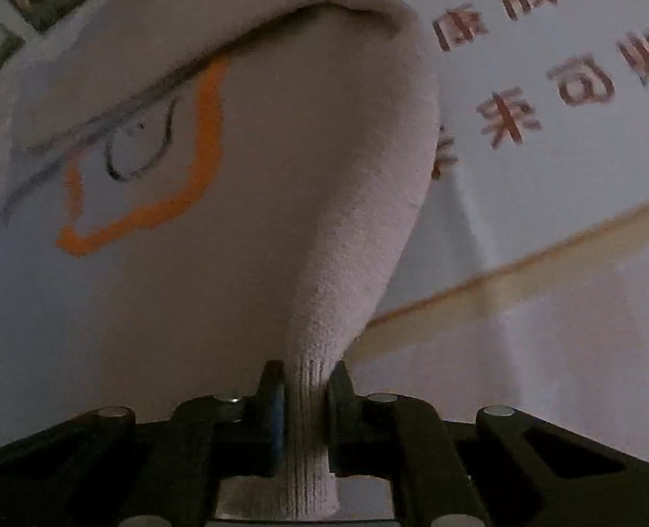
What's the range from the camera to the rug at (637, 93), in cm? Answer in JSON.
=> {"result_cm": 17.5}
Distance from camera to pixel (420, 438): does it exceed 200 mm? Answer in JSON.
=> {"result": false}
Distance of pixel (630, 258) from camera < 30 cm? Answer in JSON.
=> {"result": true}
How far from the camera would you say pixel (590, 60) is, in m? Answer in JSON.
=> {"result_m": 0.190}
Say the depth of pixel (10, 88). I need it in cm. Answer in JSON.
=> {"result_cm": 54.5}
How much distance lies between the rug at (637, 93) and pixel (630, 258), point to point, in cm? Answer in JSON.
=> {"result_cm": 7.0}
